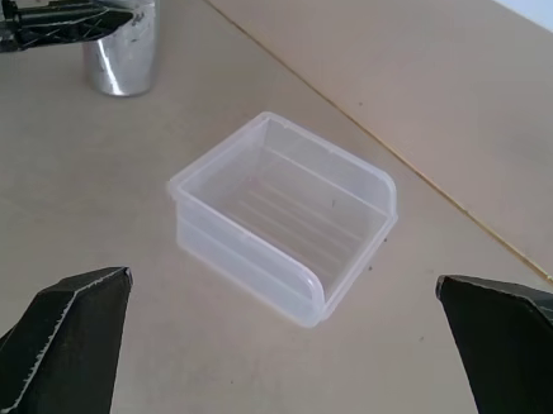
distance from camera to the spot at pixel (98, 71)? ~36.1 cm
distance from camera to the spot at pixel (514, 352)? ~7.9 cm
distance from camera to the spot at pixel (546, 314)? ~7.4 cm
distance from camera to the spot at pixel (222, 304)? ~26.6 cm
